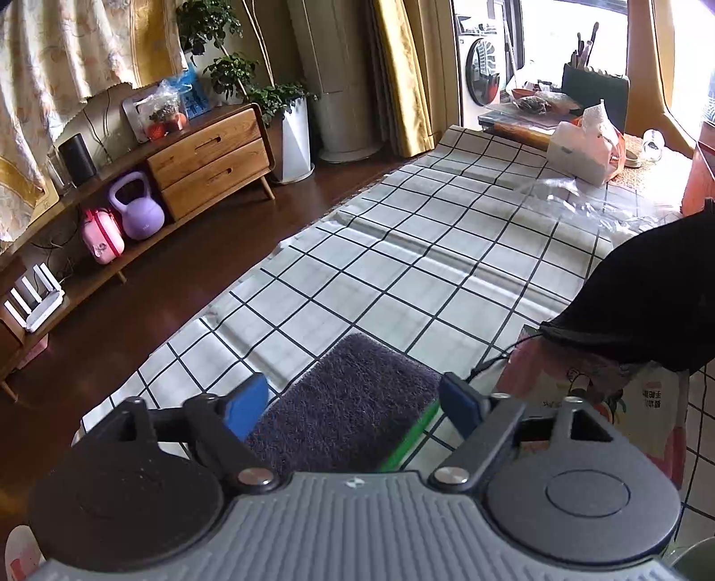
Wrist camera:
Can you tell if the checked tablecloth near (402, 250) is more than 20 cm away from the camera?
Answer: yes
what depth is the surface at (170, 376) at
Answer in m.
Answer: 0.240 m
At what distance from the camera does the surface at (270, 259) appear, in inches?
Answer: 13.1 in
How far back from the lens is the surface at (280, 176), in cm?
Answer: 155.6 cm
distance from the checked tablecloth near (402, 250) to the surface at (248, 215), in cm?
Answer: 130.0 cm
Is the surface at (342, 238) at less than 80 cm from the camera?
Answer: yes
